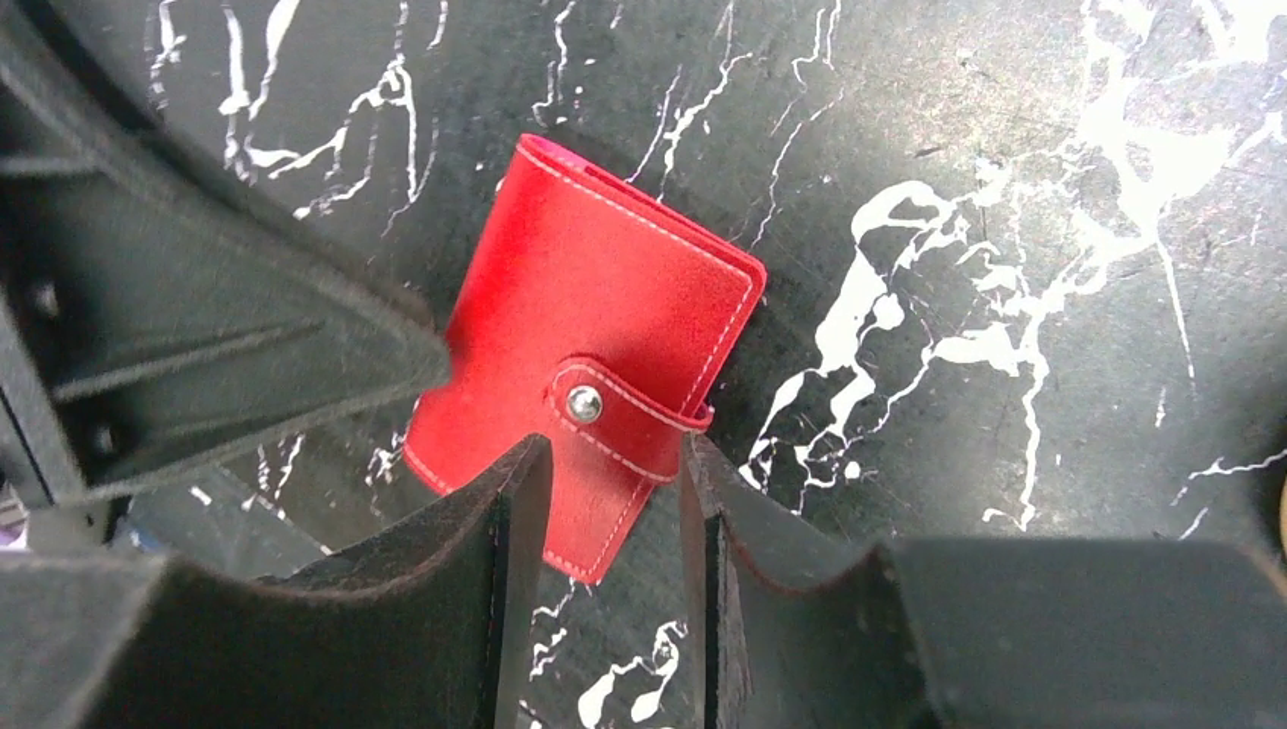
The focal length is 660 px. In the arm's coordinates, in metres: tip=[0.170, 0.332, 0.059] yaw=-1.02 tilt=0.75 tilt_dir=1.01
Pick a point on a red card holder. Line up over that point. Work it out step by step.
Red card holder: pixel (609, 295)
Where the gripper would land: (645, 422)
Offset right in the image ≈ -0.010 m
Offset up in the image ≈ 0.032 m
Image right, in the arm's axes = (cos(yaw), sin(yaw)) = (cos(-1.02), sin(-1.02)) = (0.523, -0.852)
Image up, in the arm's axes = (-sin(yaw), cos(yaw)) = (0.852, 0.523)
Move = offset right × image right + offset up × image up = -0.010 × (0.523, -0.852) + 0.032 × (0.852, 0.523) = (0.022, 0.025) m
Target = tip + move = (0.170, 0.332) + (0.022, 0.025) = (0.192, 0.357) m
Length of the move = √(0.022² + 0.025²) = 0.033 m
Lined up to begin with (within 0.02 m)? 0.033 ≥ 0.02, so no
